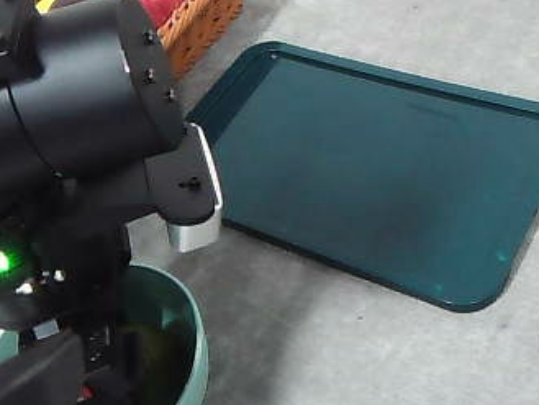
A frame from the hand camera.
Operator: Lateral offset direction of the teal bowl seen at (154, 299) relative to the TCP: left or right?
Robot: left
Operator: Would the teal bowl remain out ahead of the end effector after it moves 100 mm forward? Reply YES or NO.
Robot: YES
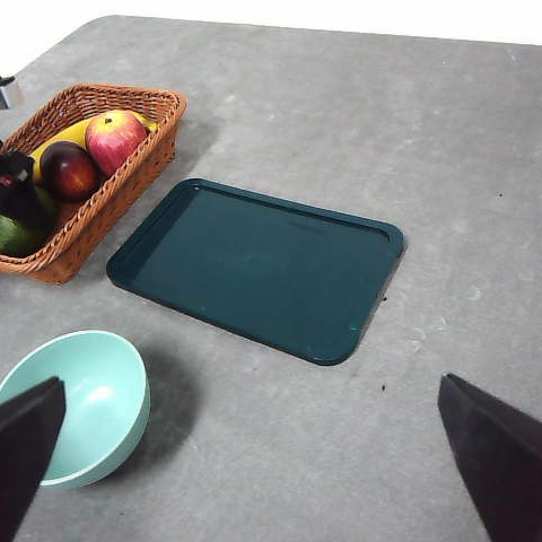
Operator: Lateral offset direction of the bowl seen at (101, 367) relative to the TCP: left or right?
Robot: left
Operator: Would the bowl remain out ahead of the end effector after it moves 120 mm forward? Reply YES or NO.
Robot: YES
